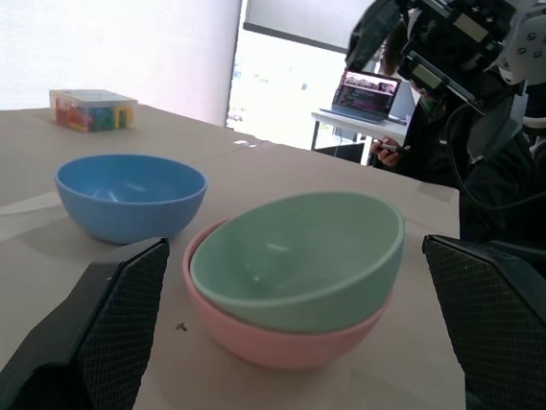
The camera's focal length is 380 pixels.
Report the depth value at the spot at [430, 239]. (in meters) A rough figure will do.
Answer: Depth: 0.10m.
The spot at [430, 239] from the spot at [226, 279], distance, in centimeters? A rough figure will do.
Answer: It's about 18cm.
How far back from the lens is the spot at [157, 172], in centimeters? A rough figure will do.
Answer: The spot at [157, 172] sits about 41cm away.
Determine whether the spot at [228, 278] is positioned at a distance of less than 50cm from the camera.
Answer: Yes.
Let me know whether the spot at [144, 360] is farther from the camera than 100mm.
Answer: No.
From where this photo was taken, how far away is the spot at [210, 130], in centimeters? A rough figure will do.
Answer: Roughly 81cm.
